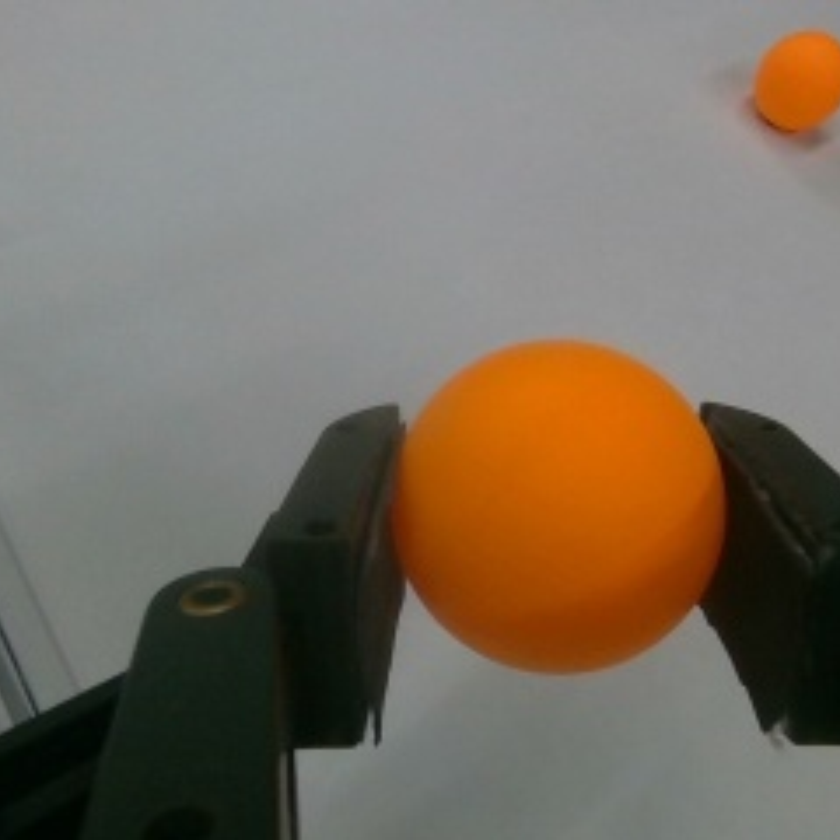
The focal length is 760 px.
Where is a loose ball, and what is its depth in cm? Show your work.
Pixel: (803, 82)
Edge pixels: (771, 50), (831, 110)
Apparent size = sqrt((831 - 771)**2 + (110 - 50)**2) = 85 px
Real size ~ 3.6 cm
Depth = focal length * real size / apparent size = 760 * 3.6 / 85 = 32.2 cm
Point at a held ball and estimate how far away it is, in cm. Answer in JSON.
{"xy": [558, 505], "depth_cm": 6.7}
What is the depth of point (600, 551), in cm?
6.8
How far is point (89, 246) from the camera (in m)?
0.23
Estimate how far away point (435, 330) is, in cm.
24.4
